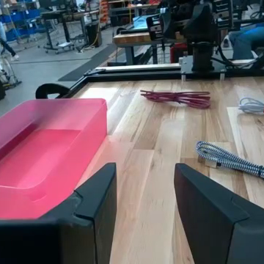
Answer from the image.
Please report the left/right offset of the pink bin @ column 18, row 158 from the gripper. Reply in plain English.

Roughly 20.9 cm to the left for the pink bin @ column 18, row 158.

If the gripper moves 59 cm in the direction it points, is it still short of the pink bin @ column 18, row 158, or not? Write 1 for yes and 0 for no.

0

